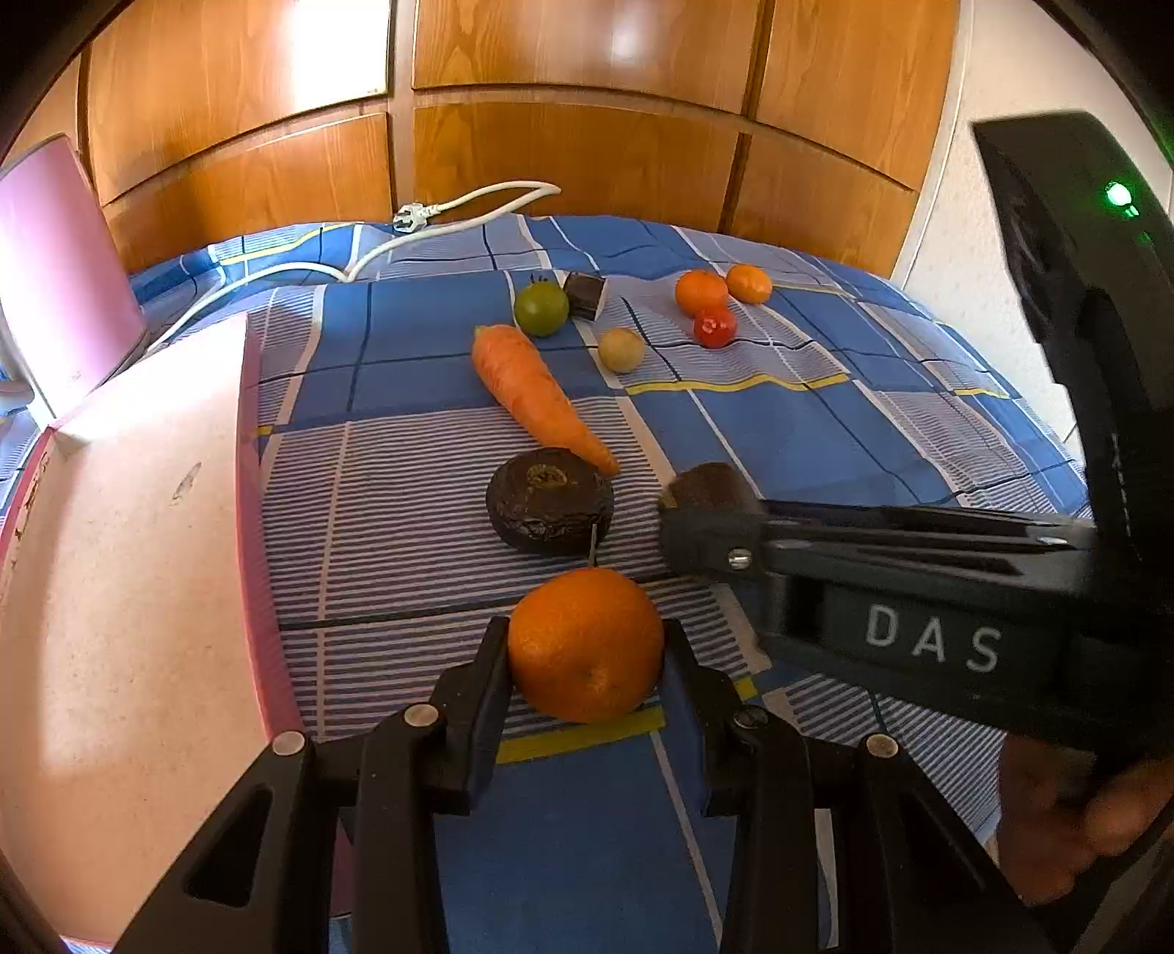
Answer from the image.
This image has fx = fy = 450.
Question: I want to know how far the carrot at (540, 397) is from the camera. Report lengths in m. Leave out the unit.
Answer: 0.183

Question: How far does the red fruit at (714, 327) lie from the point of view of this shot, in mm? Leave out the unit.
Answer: 255

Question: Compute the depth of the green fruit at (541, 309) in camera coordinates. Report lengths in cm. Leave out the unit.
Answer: 23.8

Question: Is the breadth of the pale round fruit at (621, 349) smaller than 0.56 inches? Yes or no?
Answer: No

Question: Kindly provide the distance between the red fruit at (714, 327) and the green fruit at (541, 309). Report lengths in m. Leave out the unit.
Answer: 0.106

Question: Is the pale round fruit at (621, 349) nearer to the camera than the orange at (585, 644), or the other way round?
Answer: orange

